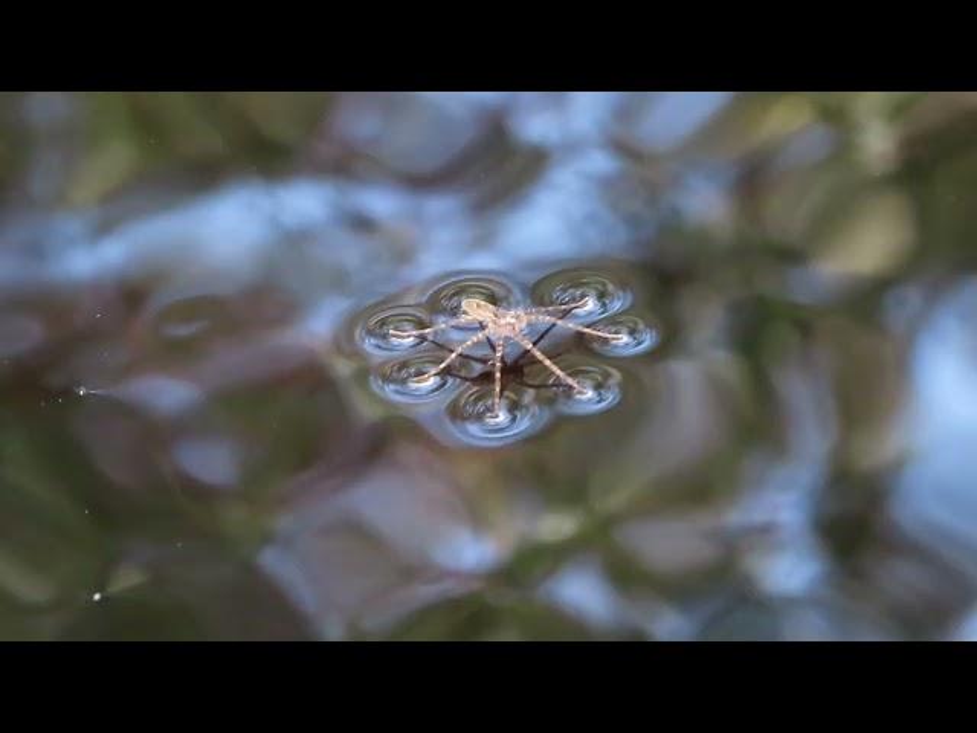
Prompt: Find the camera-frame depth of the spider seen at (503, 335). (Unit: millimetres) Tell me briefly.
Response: About 246 mm from the camera.

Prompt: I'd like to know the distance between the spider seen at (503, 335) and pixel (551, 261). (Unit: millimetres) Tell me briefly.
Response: roughly 15 mm

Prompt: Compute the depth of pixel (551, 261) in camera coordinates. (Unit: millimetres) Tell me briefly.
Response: It's roughly 256 mm from the lens.

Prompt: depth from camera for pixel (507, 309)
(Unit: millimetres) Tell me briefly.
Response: That's 250 mm.

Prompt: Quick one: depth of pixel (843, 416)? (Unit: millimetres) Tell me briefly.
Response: Pixel (843, 416) sits about 230 mm away.

